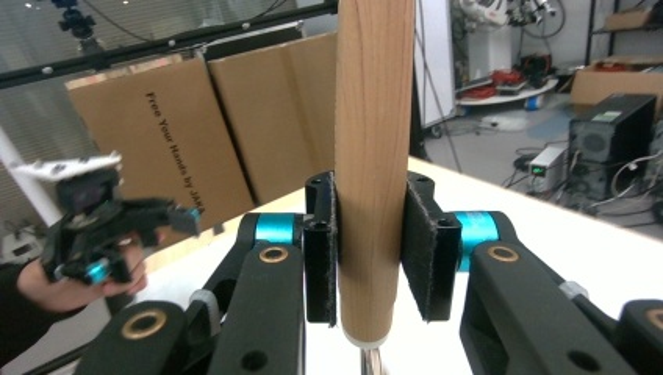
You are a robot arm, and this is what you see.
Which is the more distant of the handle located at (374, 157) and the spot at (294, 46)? The spot at (294, 46) is further away.
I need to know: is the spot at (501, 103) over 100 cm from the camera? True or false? true
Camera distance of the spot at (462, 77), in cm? The spot at (462, 77) sits about 301 cm away.
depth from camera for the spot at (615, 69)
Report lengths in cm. The depth is 219 cm.
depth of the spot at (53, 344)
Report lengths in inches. The spot at (53, 344) sits about 57 in away.
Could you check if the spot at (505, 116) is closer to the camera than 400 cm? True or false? true
